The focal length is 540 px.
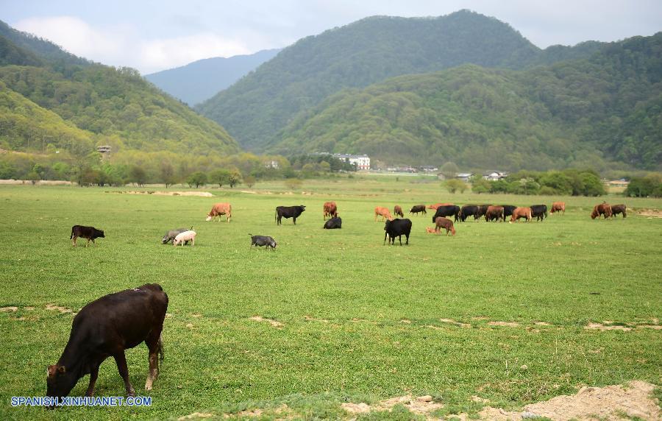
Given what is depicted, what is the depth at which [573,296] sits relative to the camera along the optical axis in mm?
15406

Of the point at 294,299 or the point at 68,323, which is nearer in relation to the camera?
the point at 68,323

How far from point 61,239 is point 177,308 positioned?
1348 centimetres

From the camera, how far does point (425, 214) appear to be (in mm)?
47969

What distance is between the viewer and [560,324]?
490 inches

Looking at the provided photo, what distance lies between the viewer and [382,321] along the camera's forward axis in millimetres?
12211

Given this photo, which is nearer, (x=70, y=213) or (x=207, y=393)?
(x=207, y=393)

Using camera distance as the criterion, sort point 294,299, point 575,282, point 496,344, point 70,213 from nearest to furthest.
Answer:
point 496,344 → point 294,299 → point 575,282 → point 70,213

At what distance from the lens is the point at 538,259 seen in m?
22.3

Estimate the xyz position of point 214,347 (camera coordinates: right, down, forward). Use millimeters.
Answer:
(-2204, 2579, 10156)

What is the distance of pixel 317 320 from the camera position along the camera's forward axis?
12250mm

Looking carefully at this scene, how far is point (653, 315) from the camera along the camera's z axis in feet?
44.1

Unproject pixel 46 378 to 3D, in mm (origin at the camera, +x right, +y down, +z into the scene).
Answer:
(-4227, 2499, 7988)

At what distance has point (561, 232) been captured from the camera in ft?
109

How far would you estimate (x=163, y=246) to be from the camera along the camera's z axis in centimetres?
2302

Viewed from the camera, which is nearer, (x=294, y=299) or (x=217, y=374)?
(x=217, y=374)

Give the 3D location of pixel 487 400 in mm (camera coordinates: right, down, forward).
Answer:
(2296, 2782, 7891)

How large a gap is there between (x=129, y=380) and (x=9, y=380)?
1852mm

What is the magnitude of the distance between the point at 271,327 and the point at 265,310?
1393mm

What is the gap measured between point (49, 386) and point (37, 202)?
148 feet

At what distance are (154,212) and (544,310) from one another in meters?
33.4

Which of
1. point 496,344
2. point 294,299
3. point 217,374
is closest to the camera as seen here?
point 217,374

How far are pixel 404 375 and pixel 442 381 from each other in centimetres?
62
